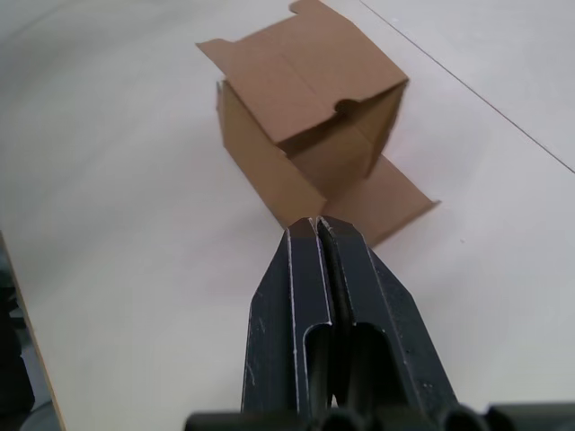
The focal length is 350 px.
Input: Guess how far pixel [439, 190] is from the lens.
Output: about 9.9 inches
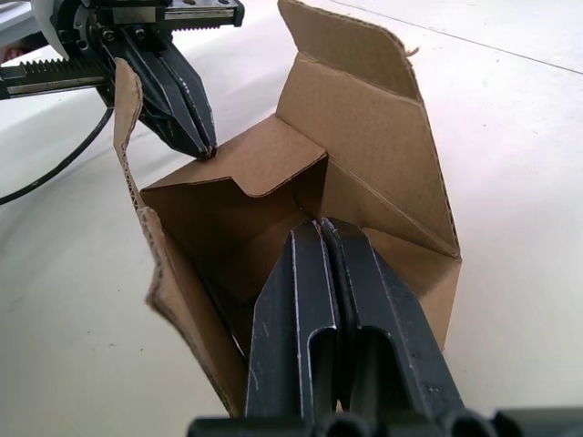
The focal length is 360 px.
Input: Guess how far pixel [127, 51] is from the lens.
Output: about 5.9 inches
